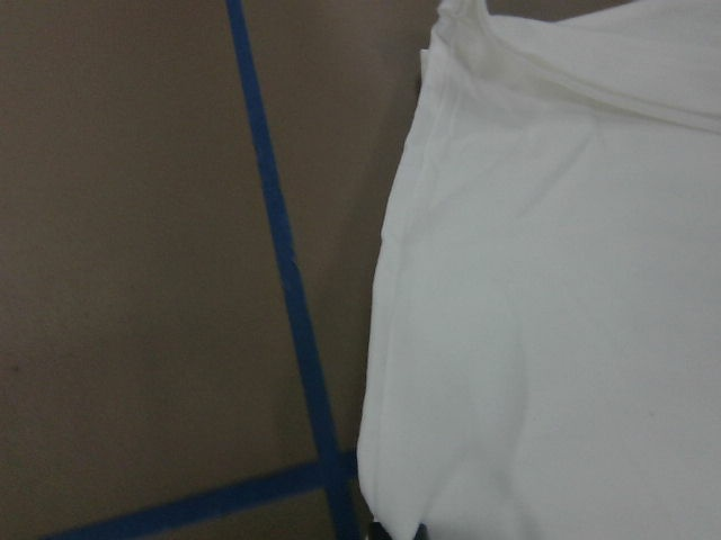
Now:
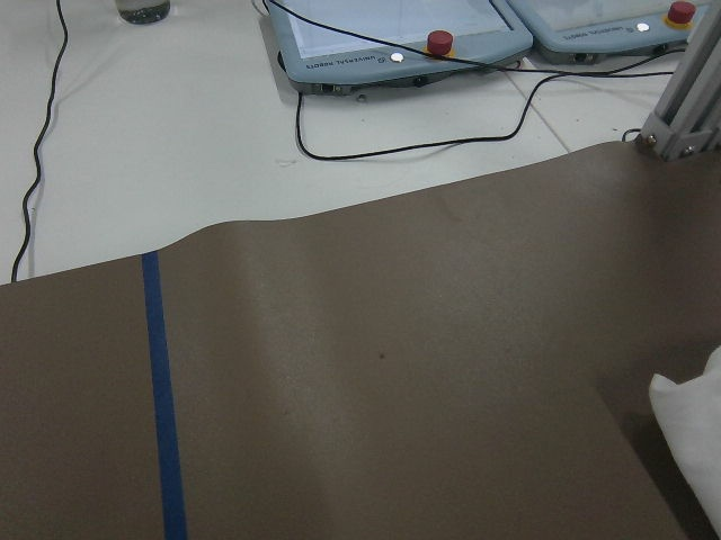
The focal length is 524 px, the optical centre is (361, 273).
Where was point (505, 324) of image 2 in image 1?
out of view
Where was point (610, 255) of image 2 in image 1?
out of view
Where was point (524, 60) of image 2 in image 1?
out of view
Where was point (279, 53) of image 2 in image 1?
out of view
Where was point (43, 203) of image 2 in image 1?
out of view
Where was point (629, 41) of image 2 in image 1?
out of view
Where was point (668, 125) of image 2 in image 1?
out of view
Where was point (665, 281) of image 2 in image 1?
out of view
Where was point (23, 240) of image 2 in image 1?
out of view
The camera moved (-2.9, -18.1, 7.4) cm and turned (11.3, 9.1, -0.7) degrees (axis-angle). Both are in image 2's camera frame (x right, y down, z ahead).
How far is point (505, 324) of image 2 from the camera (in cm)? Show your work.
In image 1: out of view, so can't triangulate
Depth: about 30.9 cm
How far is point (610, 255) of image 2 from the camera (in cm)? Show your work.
In image 1: out of view, so can't triangulate
Depth: about 33.9 cm
